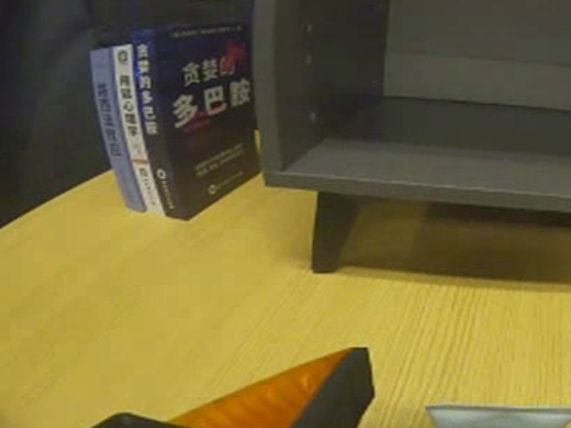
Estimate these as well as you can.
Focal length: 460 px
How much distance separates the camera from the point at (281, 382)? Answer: Roughly 13.1 centimetres from the viewpoint.
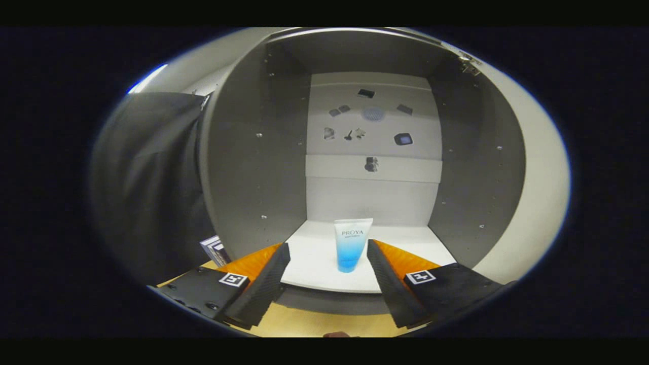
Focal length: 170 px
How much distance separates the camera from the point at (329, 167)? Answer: Roughly 44.3 centimetres from the viewpoint.
